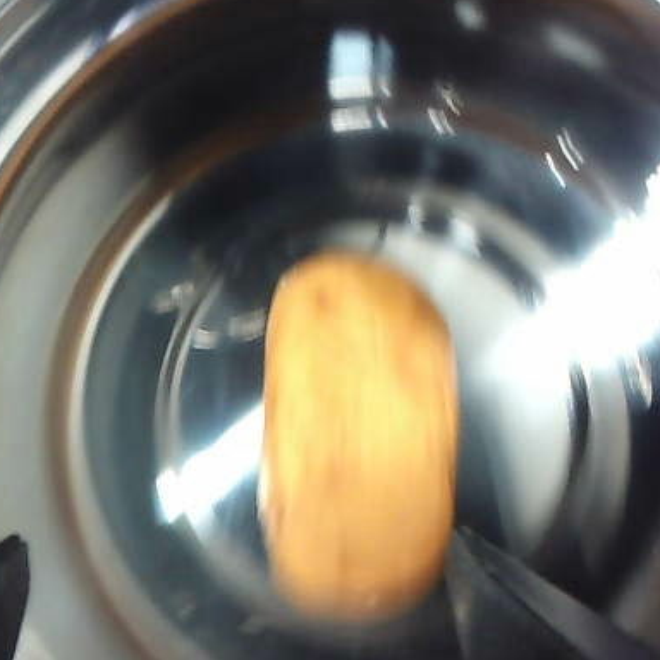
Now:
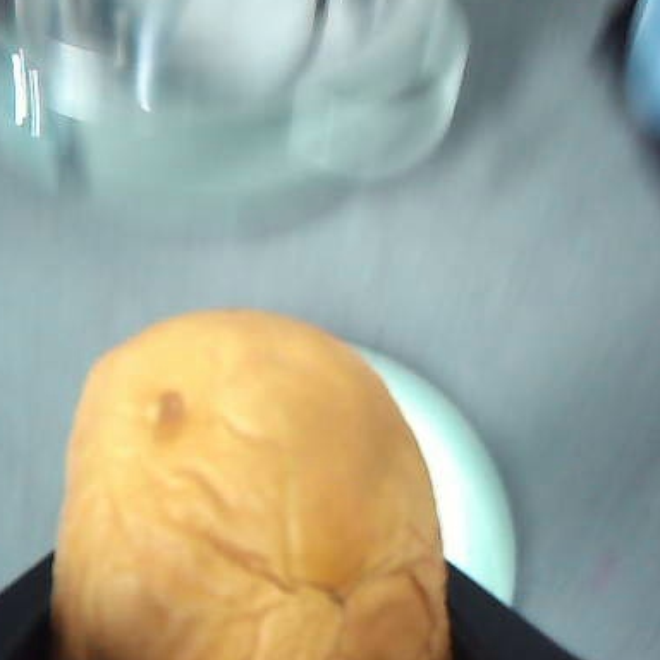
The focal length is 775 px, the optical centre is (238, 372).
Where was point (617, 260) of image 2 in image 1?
out of view
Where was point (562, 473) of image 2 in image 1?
out of view
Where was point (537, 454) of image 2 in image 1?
out of view
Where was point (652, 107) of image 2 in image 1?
out of view
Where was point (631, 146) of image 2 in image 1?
out of view
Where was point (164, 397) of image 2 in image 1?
moved
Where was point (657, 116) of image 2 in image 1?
out of view
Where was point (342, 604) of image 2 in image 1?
moved
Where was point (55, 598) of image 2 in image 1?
on the gripper
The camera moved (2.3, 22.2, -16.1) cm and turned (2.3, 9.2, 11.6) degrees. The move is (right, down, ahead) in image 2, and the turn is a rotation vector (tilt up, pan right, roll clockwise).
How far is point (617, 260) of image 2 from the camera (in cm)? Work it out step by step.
In image 1: out of view, so can't triangulate
Depth by eye: about 41.9 cm
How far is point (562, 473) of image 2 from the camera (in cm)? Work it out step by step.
In image 1: out of view, so can't triangulate
Depth by eye: about 39.8 cm
